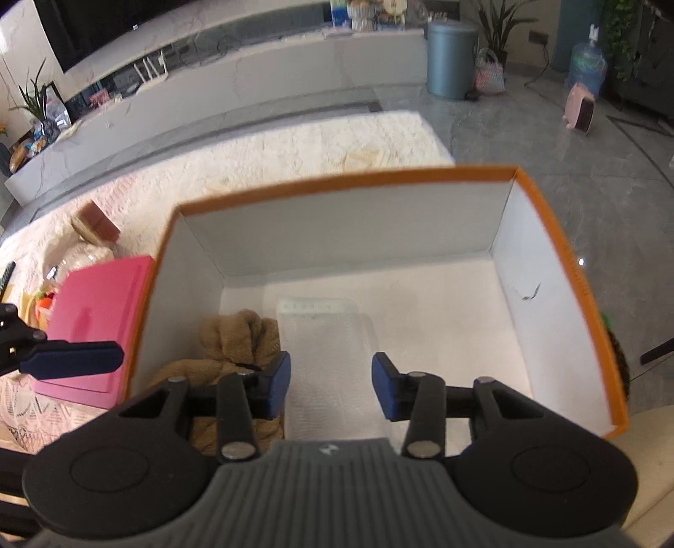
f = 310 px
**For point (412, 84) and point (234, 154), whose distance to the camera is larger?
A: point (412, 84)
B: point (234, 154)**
A

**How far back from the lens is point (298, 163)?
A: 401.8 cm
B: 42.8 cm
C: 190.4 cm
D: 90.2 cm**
B

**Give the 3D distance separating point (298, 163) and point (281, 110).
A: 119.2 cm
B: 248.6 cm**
A

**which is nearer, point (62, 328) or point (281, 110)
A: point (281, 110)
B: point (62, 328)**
B

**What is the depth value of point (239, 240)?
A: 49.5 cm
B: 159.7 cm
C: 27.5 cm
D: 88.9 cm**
C

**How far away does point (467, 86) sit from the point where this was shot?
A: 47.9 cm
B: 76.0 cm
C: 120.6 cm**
C

